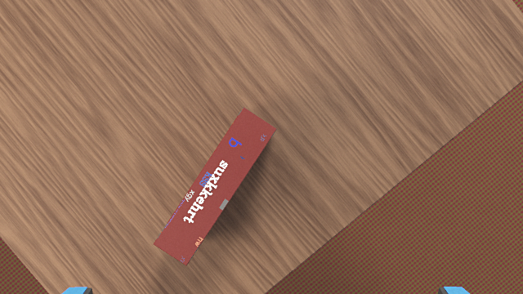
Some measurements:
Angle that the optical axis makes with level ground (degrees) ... 88
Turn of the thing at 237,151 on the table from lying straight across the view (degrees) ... 57
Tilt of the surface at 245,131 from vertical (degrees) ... 90
